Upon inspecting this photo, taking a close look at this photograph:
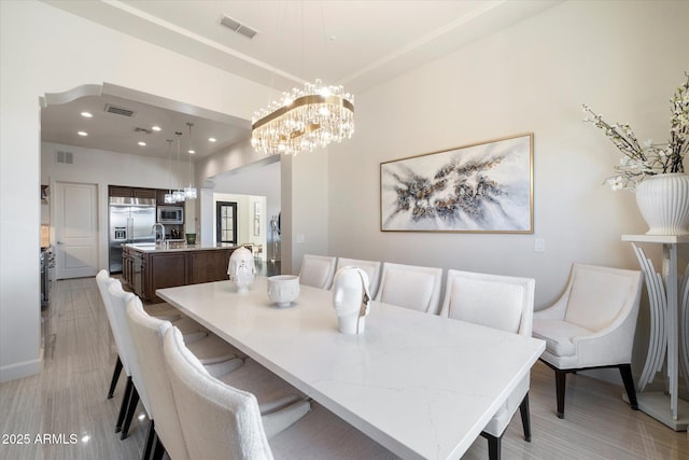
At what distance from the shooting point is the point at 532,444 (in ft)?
5.62

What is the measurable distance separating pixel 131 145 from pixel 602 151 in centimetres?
822

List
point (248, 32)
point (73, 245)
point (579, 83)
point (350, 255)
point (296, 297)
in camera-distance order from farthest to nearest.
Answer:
point (73, 245)
point (350, 255)
point (248, 32)
point (579, 83)
point (296, 297)

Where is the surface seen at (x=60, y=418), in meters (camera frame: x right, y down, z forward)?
(-1.81, 1.20, 1.96)

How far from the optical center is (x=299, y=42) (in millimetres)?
3129

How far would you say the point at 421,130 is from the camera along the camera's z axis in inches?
139

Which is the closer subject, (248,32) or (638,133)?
(638,133)

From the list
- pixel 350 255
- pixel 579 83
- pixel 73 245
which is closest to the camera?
pixel 579 83

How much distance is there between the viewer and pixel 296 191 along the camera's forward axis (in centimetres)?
436

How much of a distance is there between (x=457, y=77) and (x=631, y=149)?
1.69 metres

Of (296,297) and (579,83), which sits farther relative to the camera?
(579,83)

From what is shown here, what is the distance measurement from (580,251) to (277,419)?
263 cm

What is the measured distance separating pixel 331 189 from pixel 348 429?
3.78 m

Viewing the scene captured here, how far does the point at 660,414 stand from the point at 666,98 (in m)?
2.10

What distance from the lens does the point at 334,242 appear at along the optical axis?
4574 millimetres

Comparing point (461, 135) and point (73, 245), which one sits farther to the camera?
point (73, 245)

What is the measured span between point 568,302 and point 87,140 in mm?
8609

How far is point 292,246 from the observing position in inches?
170

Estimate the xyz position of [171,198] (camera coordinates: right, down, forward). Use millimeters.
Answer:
(-3681, -665, 6539)

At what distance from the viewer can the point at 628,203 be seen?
2.30 m

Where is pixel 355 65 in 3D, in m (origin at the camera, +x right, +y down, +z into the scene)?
(0.13, -1.92, 3.58)

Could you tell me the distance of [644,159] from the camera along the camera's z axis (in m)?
2.05

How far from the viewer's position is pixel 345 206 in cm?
443
